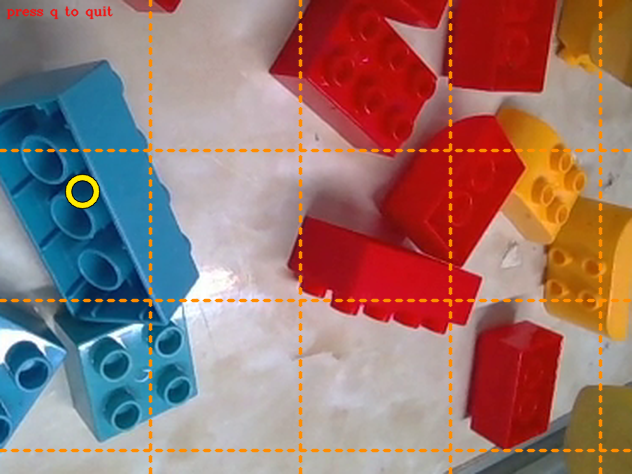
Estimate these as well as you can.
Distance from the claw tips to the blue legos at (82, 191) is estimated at 8.0 cm.
